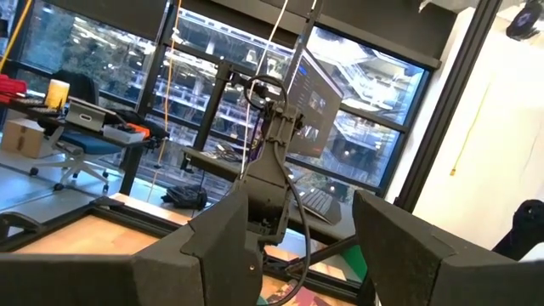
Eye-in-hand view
Prompt: What depth does the camera see the point at 372,144 at in m? Tell me briefly.
Response: Maybe 3.55 m.

Prompt: From the viewpoint of this shot, is the point at 524,186 under 6 m away? Reply YES or NO.
Response: YES

Prompt: How far is the point at 433,158 to the point at 399,175 in m? Tell me briefly.
Response: That's roughly 2.99 m.

Prompt: How far back from the lens is the point at 399,175 in m? Tell me briefly.
Response: The depth is 3.41 m.

Prompt: Let me know the depth of the point at 433,158. Measure in m. Tell me briefly.
Response: Looks like 0.67 m.

Prompt: what's the gap in depth from the point at 382,263 to the point at 65,203
Measure in m. Tell me briefly.
Response: That's about 2.25 m.

Prompt: Compute the depth of the point at 76,143 in camera coordinates. Measure in m. Tell me briefly.
Response: Around 2.57 m.

Prompt: The point at 76,143 and the point at 382,263: distance in m? Tell me briefly.
Response: It's about 3.14 m.

